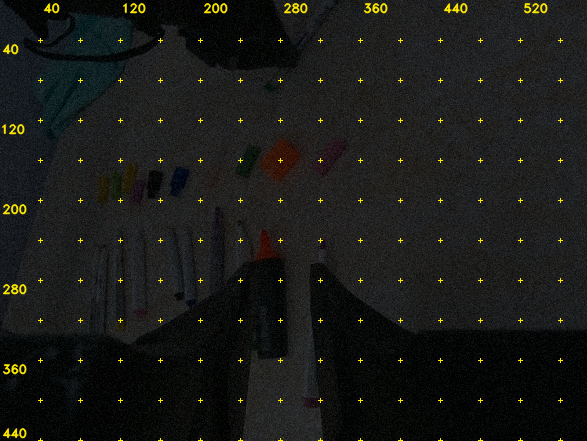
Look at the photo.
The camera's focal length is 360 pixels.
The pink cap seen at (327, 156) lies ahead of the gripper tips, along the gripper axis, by 6 inches.
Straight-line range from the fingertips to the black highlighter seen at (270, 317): 5 inches.
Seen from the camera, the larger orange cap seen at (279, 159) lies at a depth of 12 inches.
